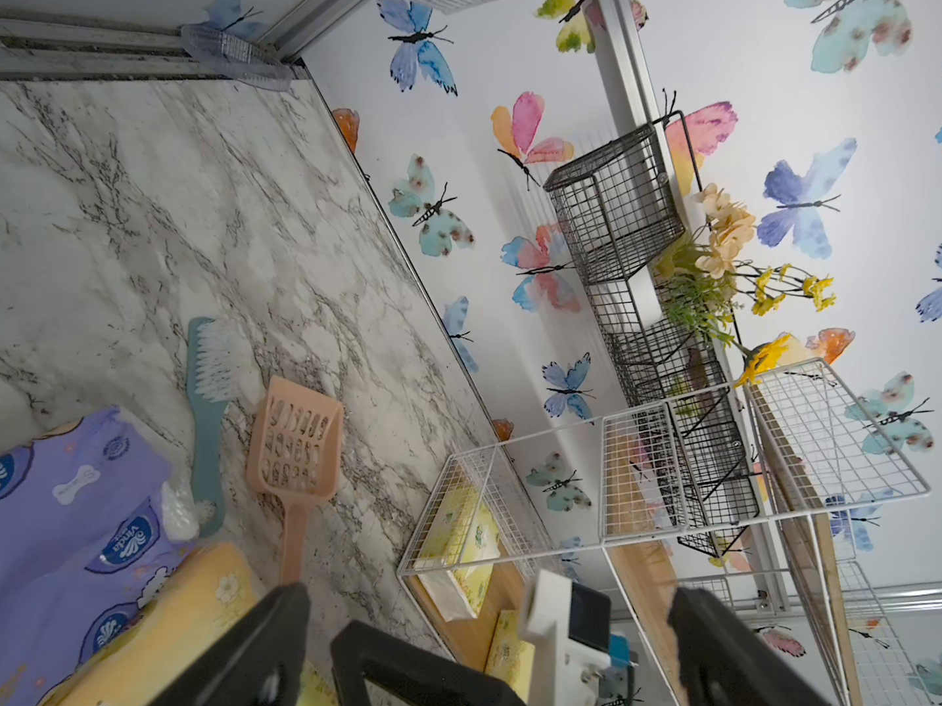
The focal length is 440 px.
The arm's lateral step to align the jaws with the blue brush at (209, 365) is 9 in left.
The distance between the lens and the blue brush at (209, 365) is 14 in.
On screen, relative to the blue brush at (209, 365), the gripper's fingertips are lower.
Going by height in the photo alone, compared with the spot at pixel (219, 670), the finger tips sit higher.
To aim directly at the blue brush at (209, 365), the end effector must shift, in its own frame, down.
